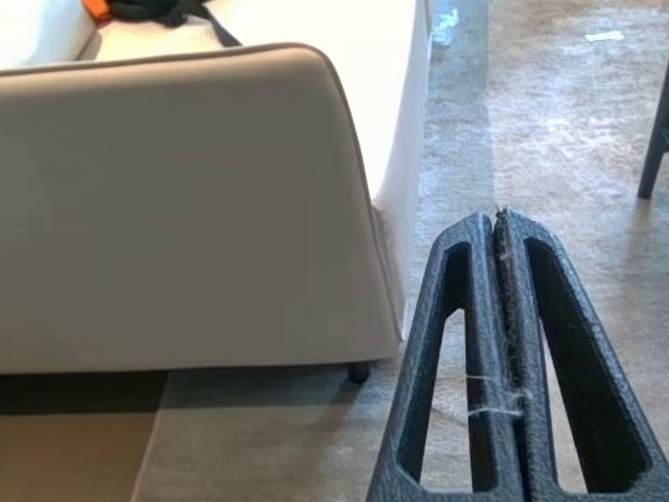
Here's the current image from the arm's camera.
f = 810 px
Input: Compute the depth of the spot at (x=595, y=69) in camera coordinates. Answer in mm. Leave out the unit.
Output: 1767
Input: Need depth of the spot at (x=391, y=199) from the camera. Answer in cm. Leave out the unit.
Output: 106.9
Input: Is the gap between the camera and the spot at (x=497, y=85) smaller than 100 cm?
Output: no
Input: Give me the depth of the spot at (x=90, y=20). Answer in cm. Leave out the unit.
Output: 138.8
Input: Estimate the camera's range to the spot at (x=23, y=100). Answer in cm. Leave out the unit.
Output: 89.1
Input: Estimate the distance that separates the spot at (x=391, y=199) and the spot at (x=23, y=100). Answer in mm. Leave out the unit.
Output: 448
